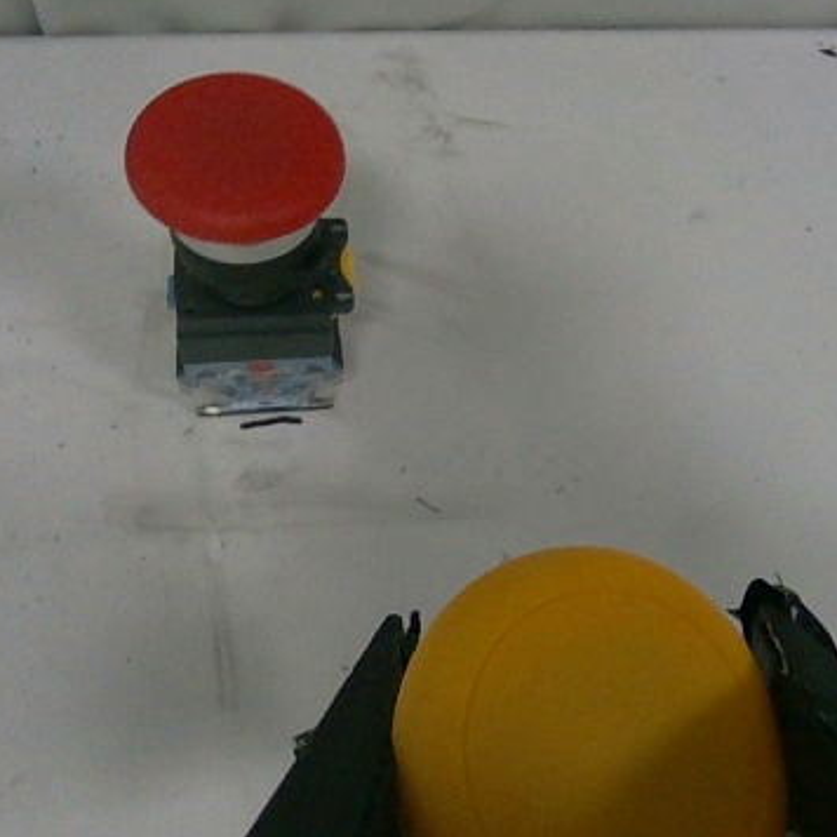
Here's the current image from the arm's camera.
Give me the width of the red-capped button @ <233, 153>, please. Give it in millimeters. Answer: ~38 mm.
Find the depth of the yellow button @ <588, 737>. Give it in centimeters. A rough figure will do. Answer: ~8 cm.
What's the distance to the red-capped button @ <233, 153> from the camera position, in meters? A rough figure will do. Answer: ~0.17 m.
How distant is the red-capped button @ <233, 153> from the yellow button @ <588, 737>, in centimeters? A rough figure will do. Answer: ~13 cm.
